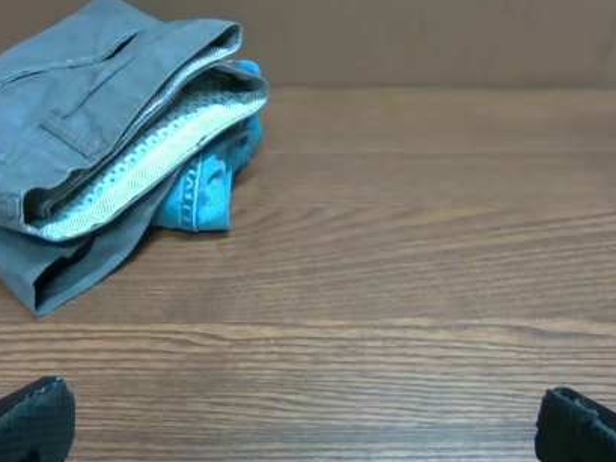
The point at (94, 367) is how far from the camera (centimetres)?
29 cm.
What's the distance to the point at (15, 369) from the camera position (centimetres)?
28 cm, roughly.
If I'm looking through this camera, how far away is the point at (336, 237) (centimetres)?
The point at (336, 237) sits about 38 cm away.
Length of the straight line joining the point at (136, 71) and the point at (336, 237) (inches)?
7 in
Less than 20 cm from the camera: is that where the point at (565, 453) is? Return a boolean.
True
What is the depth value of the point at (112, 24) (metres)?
That's 0.44 m.
